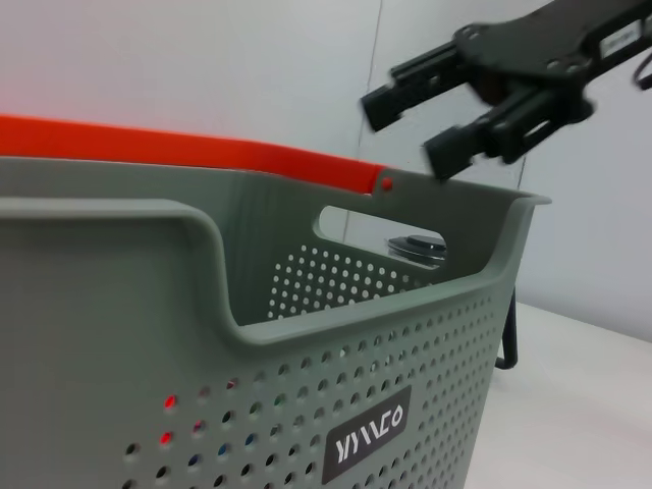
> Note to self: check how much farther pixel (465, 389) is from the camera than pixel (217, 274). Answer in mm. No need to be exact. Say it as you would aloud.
one hundred seventy-three millimetres
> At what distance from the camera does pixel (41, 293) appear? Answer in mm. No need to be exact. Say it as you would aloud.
one hundred twenty-six millimetres
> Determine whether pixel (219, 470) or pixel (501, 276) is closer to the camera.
pixel (219, 470)
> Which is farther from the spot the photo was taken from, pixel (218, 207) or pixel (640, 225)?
pixel (640, 225)
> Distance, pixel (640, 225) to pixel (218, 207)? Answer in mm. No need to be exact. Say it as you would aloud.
six hundred twenty-seven millimetres
